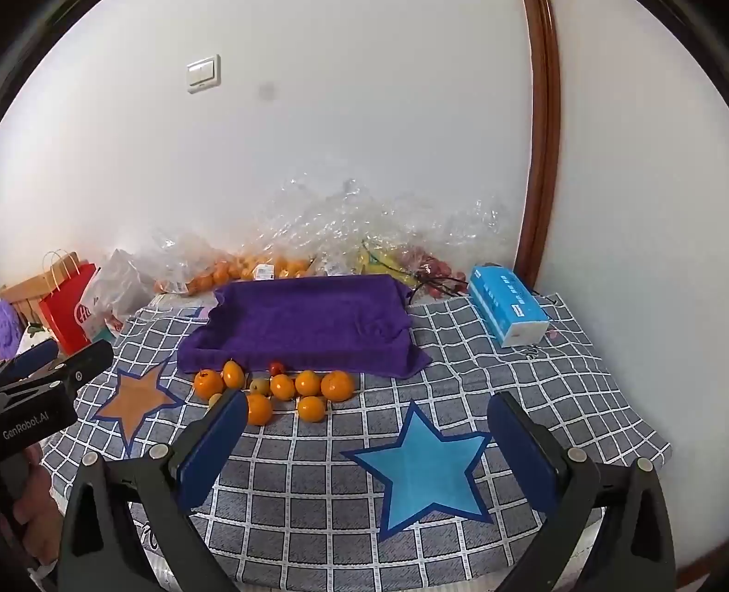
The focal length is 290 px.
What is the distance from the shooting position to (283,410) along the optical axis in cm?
33.2

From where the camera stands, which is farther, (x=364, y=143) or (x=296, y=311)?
(x=364, y=143)

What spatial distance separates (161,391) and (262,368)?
173 mm

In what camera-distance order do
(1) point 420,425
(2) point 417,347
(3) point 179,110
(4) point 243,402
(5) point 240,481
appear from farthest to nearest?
(3) point 179,110, (2) point 417,347, (1) point 420,425, (5) point 240,481, (4) point 243,402

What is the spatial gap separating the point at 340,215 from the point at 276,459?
48.3cm

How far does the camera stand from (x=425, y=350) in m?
0.42

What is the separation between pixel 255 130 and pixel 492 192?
1.872 ft

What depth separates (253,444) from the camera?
0.928 ft

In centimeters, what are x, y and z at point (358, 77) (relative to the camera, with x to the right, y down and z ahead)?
(-1.3, -46.6, 47.5)

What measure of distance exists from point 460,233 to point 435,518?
0.57 meters

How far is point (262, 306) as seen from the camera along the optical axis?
0.53 metres

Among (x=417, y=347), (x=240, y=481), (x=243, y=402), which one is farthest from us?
(x=417, y=347)

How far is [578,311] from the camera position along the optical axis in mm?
496

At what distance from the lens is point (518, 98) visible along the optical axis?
0.49 meters

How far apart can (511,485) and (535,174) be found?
660 millimetres

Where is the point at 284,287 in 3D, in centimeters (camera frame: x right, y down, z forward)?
(-15.8, -1.8, 54.4)

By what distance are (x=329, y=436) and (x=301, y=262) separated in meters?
0.40

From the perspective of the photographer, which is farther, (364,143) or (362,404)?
(364,143)

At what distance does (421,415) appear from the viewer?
0.32 m

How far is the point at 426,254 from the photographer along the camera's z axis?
1.885ft

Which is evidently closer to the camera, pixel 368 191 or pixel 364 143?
pixel 364 143

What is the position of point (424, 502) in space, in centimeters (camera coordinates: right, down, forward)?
(6.0, 20.6, 22.6)

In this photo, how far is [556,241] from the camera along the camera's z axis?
0.57m
